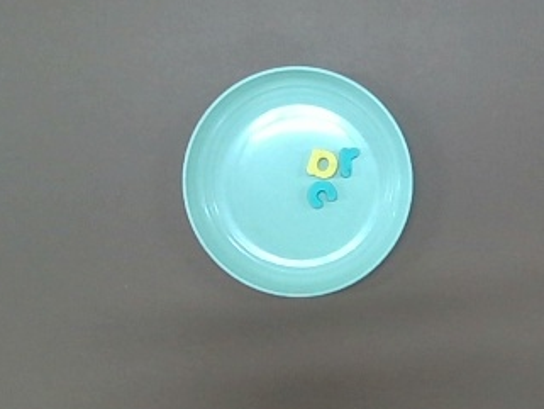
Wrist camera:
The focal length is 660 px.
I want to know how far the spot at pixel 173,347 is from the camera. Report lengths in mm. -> 618 mm
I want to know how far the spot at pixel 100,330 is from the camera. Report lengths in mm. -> 623 mm
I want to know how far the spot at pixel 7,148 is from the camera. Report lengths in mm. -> 619 mm
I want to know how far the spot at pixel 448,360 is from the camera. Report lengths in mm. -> 591 mm
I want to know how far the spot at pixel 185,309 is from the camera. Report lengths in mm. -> 614 mm
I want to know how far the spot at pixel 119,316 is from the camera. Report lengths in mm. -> 621 mm
